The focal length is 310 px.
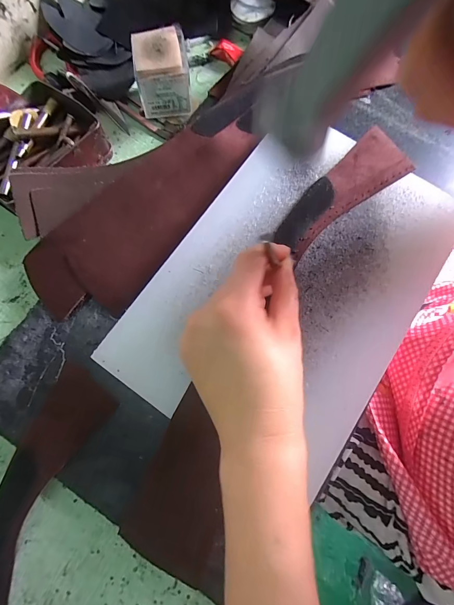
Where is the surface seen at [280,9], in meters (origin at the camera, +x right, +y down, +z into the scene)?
(0.064, -0.345, 0.367)

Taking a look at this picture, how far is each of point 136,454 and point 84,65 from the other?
419 mm

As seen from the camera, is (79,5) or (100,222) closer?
(100,222)

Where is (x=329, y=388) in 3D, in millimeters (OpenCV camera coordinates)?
(80, 67, 242)

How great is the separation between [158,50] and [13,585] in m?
0.497

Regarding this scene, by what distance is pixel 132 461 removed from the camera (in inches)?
10.03

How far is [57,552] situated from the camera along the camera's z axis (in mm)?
259

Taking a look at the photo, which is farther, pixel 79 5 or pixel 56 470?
pixel 79 5

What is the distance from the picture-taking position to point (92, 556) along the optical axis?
0.259 m

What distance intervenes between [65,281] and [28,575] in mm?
245

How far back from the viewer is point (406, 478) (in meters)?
0.310

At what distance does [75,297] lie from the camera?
28.0 centimetres

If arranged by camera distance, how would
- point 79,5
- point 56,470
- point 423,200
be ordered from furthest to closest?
point 79,5 → point 423,200 → point 56,470

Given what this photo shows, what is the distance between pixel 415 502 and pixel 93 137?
18.97 inches

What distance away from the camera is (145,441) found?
0.850 feet

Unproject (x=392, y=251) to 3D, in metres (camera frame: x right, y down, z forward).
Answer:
(0.144, -0.044, 0.271)

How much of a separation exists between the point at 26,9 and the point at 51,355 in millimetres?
392

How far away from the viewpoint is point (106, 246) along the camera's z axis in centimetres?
28.7

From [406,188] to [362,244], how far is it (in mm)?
73

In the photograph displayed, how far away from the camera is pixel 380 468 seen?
347 millimetres

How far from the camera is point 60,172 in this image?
29.9cm

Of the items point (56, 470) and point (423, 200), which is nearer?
point (56, 470)

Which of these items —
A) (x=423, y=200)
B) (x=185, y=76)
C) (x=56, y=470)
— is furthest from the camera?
(x=185, y=76)
